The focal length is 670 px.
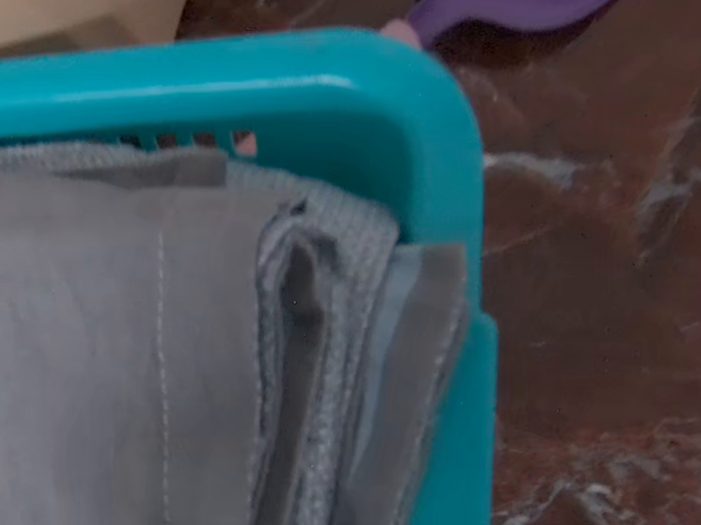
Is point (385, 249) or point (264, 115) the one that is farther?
point (264, 115)

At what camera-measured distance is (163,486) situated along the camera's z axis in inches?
5.54

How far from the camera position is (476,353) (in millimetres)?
151

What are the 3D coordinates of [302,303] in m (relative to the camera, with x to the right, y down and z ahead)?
(-0.011, 0.008, 0.149)

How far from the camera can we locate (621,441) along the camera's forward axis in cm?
24.0

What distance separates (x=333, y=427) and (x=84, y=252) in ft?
0.232

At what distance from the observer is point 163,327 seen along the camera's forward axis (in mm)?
149

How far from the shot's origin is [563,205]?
266mm

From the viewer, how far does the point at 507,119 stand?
0.278m

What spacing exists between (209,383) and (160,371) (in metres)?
0.013

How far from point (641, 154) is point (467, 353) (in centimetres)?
14.6

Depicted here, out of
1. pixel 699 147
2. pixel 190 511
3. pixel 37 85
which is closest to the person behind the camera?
pixel 190 511

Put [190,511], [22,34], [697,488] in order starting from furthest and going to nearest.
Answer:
[697,488], [22,34], [190,511]

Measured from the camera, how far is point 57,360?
151mm

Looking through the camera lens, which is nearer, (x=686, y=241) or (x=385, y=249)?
(x=385, y=249)

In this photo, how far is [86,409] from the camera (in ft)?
0.485

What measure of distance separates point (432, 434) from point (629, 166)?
0.513 feet

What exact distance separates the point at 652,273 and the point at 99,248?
0.181m

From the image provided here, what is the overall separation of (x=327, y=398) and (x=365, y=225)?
0.037 metres

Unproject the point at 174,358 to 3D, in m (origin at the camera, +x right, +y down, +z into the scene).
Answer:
(-0.039, 0.020, 0.147)

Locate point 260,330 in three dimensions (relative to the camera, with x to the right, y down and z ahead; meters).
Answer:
(-0.019, 0.013, 0.145)

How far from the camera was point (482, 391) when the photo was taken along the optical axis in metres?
0.149

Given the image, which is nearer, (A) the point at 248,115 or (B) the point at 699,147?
(A) the point at 248,115
